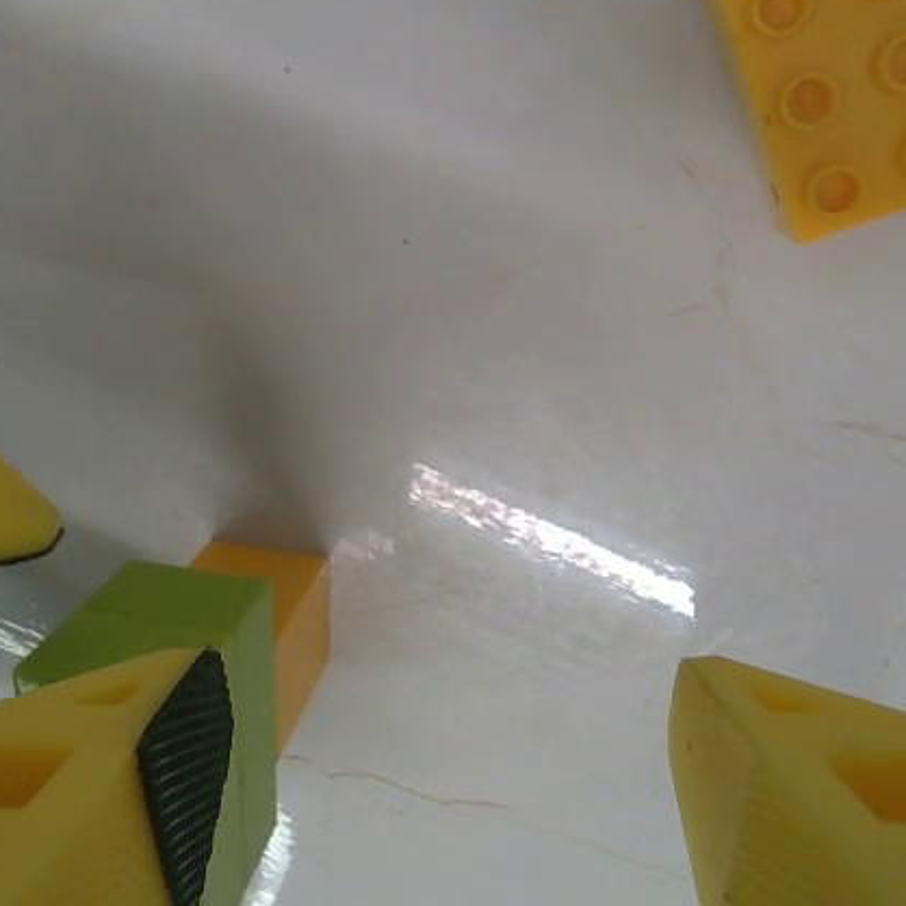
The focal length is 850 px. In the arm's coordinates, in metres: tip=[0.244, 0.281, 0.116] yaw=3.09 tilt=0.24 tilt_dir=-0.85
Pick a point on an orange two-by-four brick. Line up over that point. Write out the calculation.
Orange two-by-four brick: pixel (839, 40)
Spot straight below the gripper: (521, 404)
Gap right in the image ≈ 0.052 m
Gap up in the image ≈ 0.074 m
Image right, in the arm's axes = (cos(yaw), sin(yaw)) = (cos(3.09), sin(3.09)) = (-0.999, 0.052)
Image up, in the arm's axes = (-sin(yaw), cos(yaw)) = (-0.052, -0.999)
Move = gap right × image right + gap up × image up = 0.052 × (-0.999, 0.052) + 0.074 × (-0.052, -0.999) = (-0.056, -0.071) m
Target = tip + move = (0.244, 0.281) + (-0.056, -0.071) = (0.188, 0.210) m
Distance to move = √((-0.056)² + (-0.071)²) = 0.090 m
Lined up before moving (within 0.02 m)? 0.090 ≥ 0.02, so no
